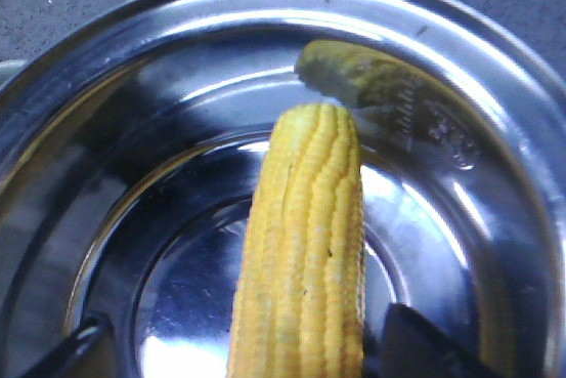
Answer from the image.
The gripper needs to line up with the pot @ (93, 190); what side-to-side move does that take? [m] Left by 0.066 metres.
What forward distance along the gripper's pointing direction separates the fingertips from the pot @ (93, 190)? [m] Around 0.118 metres.
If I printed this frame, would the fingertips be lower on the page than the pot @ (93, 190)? Yes.
